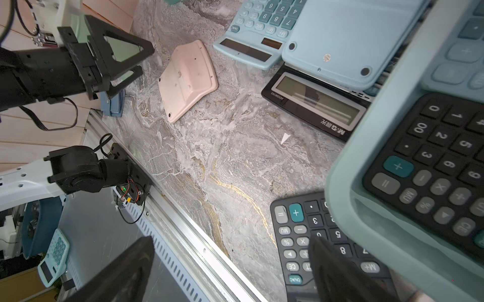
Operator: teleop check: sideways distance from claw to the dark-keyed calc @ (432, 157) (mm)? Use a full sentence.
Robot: Compared with the fingertips, the dark-keyed calc @ (432, 157) sits off to the side by 198 millimeters to the right.
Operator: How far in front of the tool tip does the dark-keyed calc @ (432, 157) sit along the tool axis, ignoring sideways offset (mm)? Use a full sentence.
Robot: The forward distance from the fingertips along the approach axis to the dark-keyed calc @ (432, 157) is 86 millimeters.
